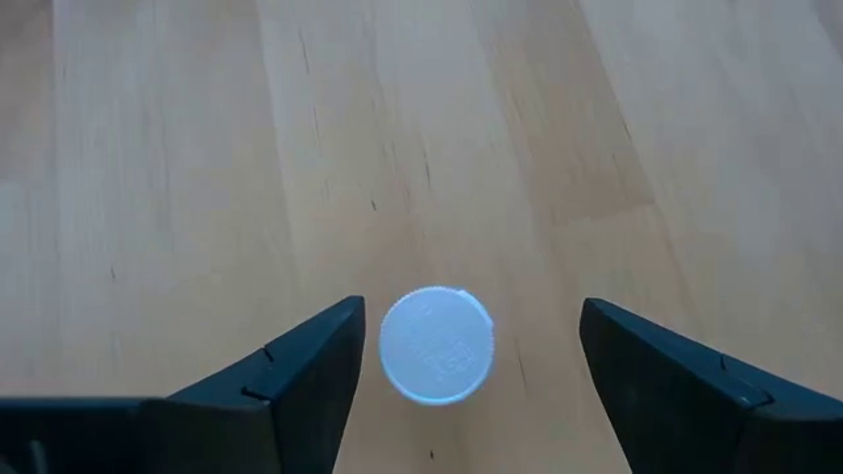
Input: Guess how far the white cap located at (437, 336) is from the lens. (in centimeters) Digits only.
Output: 9
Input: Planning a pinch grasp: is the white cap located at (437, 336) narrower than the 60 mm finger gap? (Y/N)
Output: Y
